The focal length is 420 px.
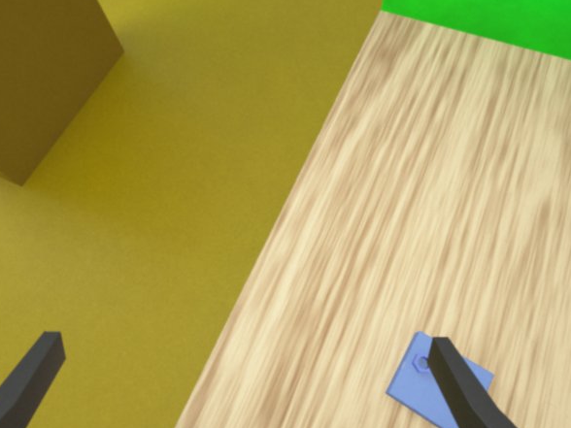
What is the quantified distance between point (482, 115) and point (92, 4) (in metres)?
1.429

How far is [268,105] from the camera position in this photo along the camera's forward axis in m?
1.542

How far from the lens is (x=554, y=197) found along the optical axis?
1.579 ft

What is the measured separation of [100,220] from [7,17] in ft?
2.137

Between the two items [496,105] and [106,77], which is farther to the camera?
[106,77]

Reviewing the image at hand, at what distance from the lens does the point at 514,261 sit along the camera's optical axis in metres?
0.455

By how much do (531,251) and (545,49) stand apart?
1.131 ft

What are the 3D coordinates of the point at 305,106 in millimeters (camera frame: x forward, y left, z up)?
(1533, -72, 395)

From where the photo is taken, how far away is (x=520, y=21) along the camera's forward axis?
0.599 meters

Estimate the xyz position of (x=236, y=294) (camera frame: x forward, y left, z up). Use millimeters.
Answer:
(1275, 150, -244)

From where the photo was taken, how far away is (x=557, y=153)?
0.502 metres

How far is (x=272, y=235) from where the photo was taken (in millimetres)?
478

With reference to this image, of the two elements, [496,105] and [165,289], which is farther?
[165,289]

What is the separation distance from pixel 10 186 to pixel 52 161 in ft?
0.547

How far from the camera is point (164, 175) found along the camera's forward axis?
56.95 inches

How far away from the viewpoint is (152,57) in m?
1.659

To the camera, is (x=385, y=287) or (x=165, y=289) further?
(x=165, y=289)
